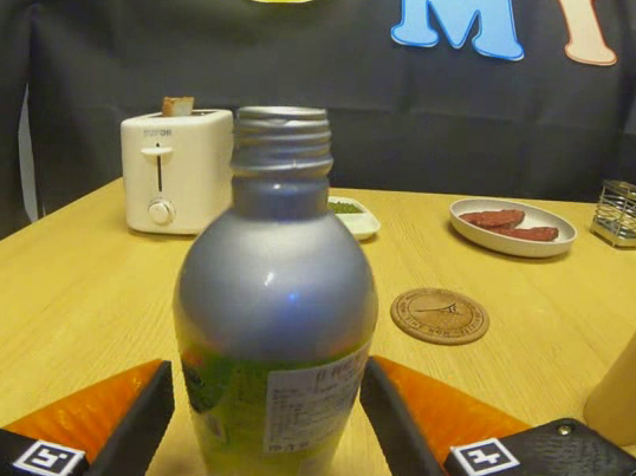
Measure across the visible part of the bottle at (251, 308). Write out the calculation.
Physical size ≈ 5.7 cm
Opposite edges: (175, 321), (373, 289)
Size in pixels = sqrt((373 - 175)^2 + (321 - 289)^2) = 201 px
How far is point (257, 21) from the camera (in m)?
0.687
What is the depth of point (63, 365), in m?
0.224
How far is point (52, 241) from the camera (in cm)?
43.3
